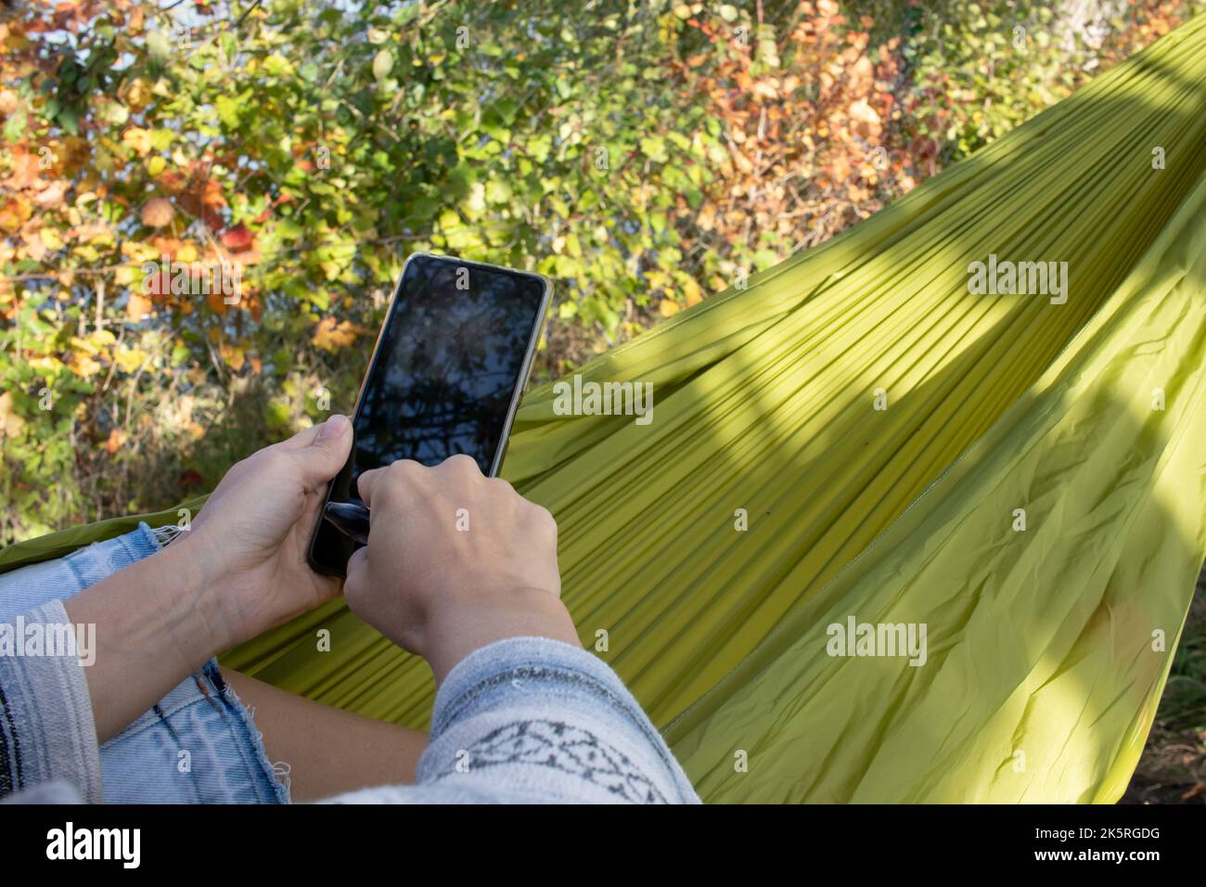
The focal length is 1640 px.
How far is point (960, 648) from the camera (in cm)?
64.5
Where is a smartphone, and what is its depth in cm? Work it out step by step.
Pixel: (438, 378)
Edge pixels: (314, 569), (507, 269)
Apparent size = √((507 - 314)² + (569 - 269)²) = 357 px
True size ≈ 15.5 cm
Depth = focal length · true size / apparent size = 1640 · 15.5 / 357 = 71.2 cm
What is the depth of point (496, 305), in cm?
72.4
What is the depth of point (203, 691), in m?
0.649
